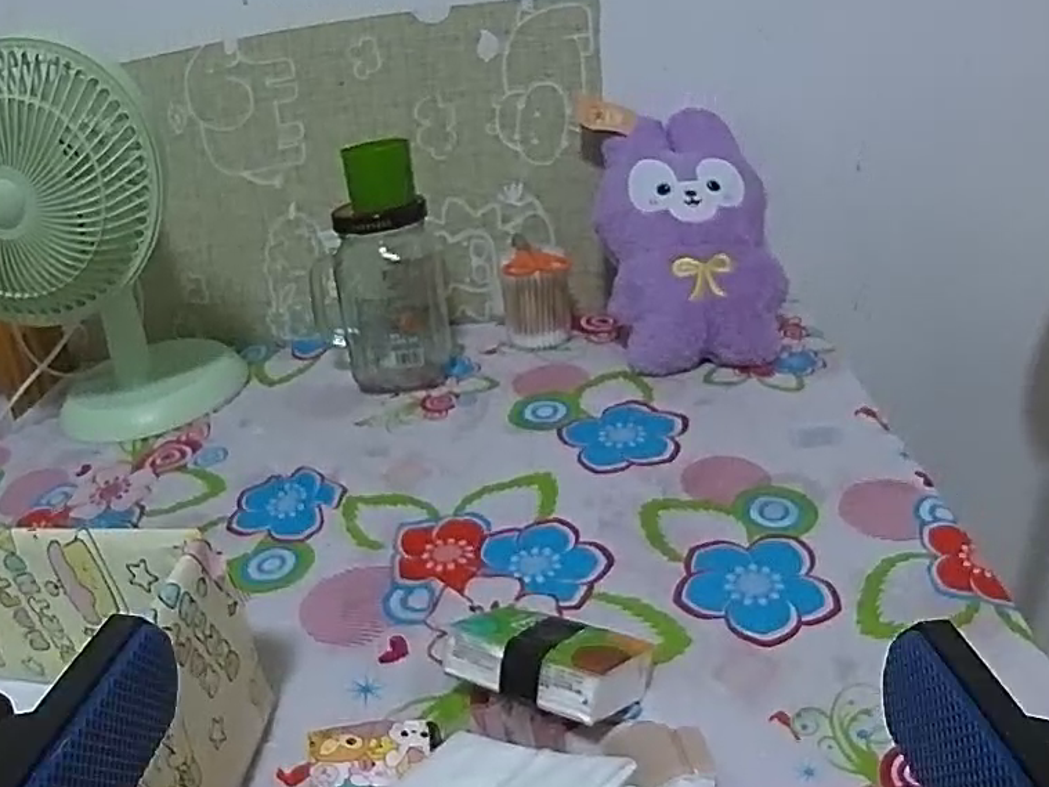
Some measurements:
<question>Does the purple plush stretch wider than 270 mm?</question>
<answer>no</answer>
<question>Pick the farther one: the green fan or the purple plush.</question>
<answer>the purple plush</answer>
